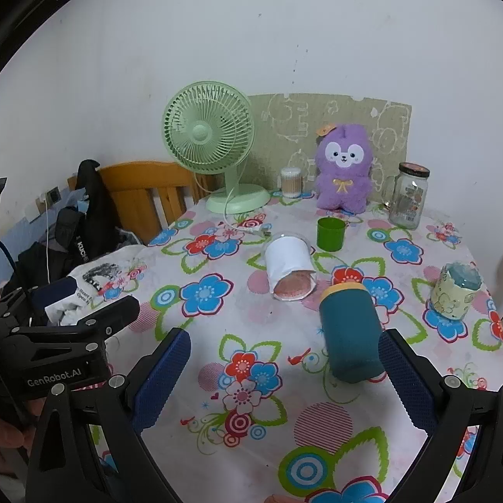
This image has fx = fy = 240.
If your gaze crosses the photo side to side and lands on the yellow cap at (351, 285) earlier than the green fan at (209, 128), which edge is it heading toward, right or left?
(A) left (B) right
=> (A)
Going to the green fan at (209, 128) after the green cup at (327, 226), would the gripper head left or right?
(A) right (B) left
=> (B)
Which way does the purple plush at (344, 156) travel if it's shoved outward, away from the photo's middle, left or right?
(A) left (B) right
=> (B)
Rebuilding this photo as paper cutout layers, should the yellow cap at (351, 285) be placed behind the purple plush at (344, 156)?
(A) no (B) yes
=> (A)
With the purple plush at (344, 156) in the right hand and the green cup at (327, 226) in the left, each pinched across its width, which hand has the smaller gap between its fingers, left arm or right arm?
(A) right arm (B) left arm
=> (B)
If the two objects were actually the same size, which would look bigger in the image, the green cup at (327, 226) or the yellow cap at (351, 285)?
(A) the yellow cap (B) the green cup
=> (A)
